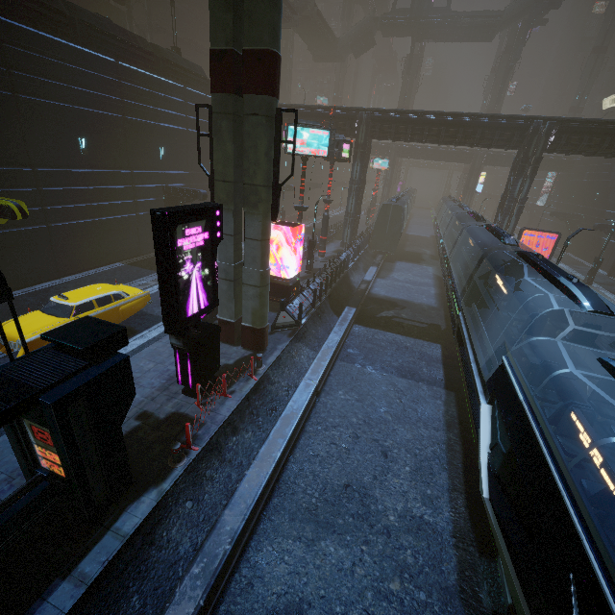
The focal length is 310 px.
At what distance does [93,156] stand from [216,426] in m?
18.6

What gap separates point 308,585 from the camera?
6.84 meters

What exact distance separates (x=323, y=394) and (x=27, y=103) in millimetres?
19603

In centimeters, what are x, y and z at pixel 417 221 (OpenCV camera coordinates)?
(2301, -1799, 6431)

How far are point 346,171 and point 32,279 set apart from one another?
242 ft

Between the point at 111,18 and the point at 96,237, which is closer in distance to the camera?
the point at 96,237

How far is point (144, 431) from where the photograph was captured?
8828 millimetres

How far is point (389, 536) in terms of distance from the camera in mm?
7926

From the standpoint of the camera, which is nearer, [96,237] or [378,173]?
[96,237]

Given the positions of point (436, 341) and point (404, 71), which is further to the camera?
point (404, 71)

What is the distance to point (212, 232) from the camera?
29.8ft

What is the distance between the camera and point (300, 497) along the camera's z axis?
8.64 m

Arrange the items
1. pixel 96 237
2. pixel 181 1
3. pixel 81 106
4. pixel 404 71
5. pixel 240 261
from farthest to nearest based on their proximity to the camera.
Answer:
pixel 404 71
pixel 181 1
pixel 96 237
pixel 81 106
pixel 240 261

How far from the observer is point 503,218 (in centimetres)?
2627

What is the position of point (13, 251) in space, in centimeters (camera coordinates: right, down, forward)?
(-1506, -288, 1577)

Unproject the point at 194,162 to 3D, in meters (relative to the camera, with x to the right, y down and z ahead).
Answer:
(-9.76, -12.51, 26.59)

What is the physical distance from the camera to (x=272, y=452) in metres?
9.05

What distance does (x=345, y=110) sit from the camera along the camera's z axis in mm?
27297

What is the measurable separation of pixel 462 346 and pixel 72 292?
1548 cm

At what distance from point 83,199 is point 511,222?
31.7 metres

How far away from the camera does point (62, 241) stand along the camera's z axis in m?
17.9

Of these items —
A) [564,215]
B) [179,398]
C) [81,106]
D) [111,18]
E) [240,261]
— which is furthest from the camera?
[564,215]

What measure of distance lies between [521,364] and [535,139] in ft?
71.3
